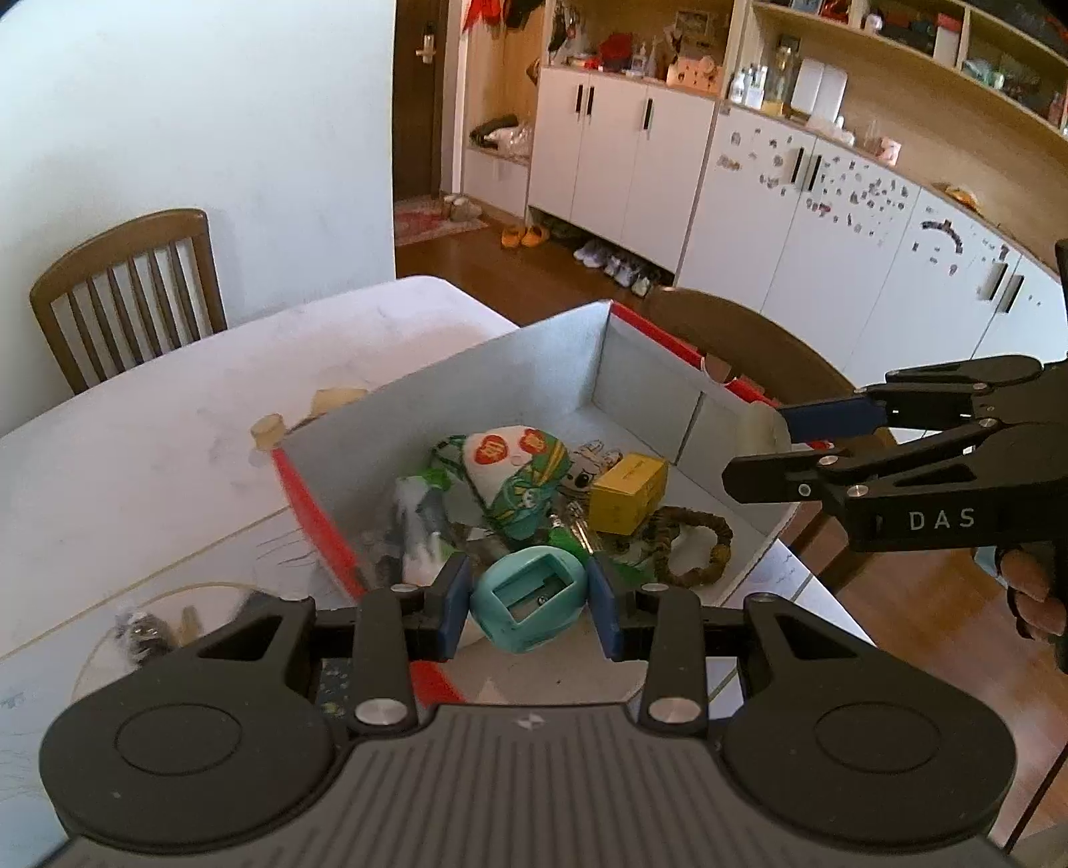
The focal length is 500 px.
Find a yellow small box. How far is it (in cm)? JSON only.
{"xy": [628, 493], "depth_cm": 31.8}
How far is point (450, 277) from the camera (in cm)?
220.3
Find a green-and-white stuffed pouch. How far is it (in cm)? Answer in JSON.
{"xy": [517, 465], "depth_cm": 29.9}
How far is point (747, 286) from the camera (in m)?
1.76
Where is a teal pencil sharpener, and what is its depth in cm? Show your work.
Position in the image: (528, 598)
Edges: (482, 628), (579, 563)
Size in the image = sqrt((579 - 482)**2 + (628 - 563)**2) = 117 px
Real size ~ 3.4 cm
Depth = focal length * real size / size in the image = 500 * 3.4 / 117 = 14.5 cm
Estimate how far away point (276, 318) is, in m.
0.52
